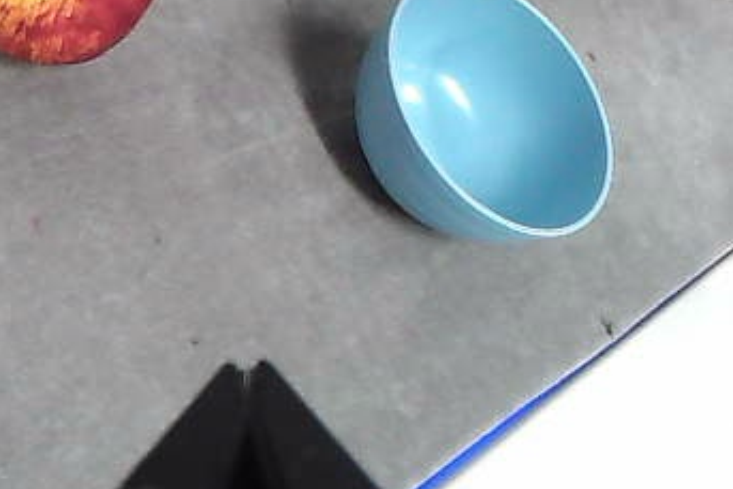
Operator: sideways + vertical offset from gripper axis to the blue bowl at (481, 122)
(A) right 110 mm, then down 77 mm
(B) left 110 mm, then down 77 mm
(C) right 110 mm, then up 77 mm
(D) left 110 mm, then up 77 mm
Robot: A
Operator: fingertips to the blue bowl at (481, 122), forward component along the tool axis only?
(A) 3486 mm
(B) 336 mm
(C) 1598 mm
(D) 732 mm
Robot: B
